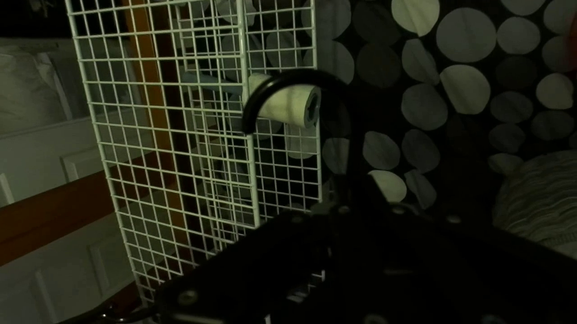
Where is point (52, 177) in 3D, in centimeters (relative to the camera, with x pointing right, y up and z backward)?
(-90.5, -5.5, -126.0)

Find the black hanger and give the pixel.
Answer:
(311,77)

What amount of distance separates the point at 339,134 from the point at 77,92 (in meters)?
1.446

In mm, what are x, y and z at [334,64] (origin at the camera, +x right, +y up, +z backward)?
(81, 183, -612)

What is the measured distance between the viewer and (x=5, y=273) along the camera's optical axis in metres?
1.197

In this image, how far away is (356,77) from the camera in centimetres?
60.5

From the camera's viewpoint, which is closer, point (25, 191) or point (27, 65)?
point (25, 191)

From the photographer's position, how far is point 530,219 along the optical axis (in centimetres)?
37.4

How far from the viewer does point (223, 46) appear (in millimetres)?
691

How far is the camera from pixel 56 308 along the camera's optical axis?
1.352 meters

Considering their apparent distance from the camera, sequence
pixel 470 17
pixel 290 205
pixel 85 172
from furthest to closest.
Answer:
pixel 85 172, pixel 290 205, pixel 470 17

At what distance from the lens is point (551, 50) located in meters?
0.462

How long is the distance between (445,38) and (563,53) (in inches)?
6.07

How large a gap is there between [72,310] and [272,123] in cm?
133.6

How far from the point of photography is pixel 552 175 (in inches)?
17.25

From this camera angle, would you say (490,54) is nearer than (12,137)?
Yes

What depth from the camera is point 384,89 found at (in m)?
0.593

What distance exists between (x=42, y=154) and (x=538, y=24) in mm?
1489
